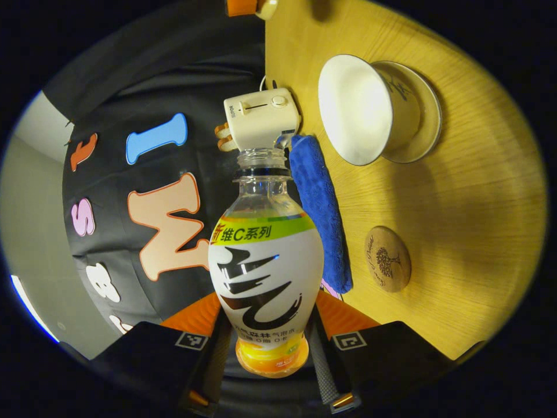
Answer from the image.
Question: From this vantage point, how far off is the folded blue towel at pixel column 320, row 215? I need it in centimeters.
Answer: 40.3 cm

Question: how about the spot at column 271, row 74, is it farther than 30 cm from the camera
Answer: yes

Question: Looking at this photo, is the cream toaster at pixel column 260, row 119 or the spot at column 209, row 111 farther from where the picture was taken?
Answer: the spot at column 209, row 111

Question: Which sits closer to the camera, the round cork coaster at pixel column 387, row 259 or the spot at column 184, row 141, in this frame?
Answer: the round cork coaster at pixel column 387, row 259

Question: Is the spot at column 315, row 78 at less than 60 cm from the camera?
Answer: yes

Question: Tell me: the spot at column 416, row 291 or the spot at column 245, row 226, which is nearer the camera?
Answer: the spot at column 245, row 226

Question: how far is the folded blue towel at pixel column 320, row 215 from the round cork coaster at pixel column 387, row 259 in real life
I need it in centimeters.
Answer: 20.1 cm

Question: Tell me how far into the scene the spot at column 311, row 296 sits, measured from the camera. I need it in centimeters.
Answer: 9.0 cm

